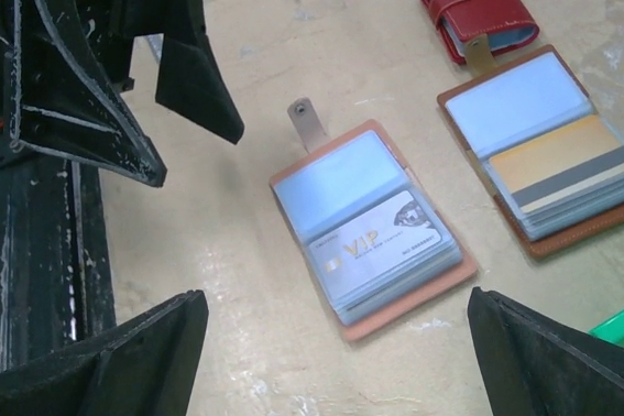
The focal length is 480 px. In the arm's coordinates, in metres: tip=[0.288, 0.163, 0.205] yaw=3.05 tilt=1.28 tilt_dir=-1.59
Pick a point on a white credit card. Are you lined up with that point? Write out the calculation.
White credit card: at (392, 232)
Spot straight below the gripper: (408, 363)
Gap right in the image ≈ -0.004 m
Gap up in the image ≈ 0.087 m
Image right, in the arm's axes = (cos(yaw), sin(yaw)) = (cos(3.05), sin(3.05)) = (-0.996, 0.091)
Image up, in the arm's axes = (-sin(yaw), cos(yaw)) = (-0.091, -0.996)
Move = gap right * image right + gap up * image up = -0.004 * (-0.996, 0.091) + 0.087 * (-0.091, -0.996) = (-0.004, -0.087) m
New position = tip + move = (0.288, 0.163) + (-0.004, -0.087) = (0.284, 0.076) m
Length of the move = sqrt((-0.004)^2 + (-0.087)^2) = 0.087 m
Lined up (within 0.02 m)? 0.087 >= 0.02, so no
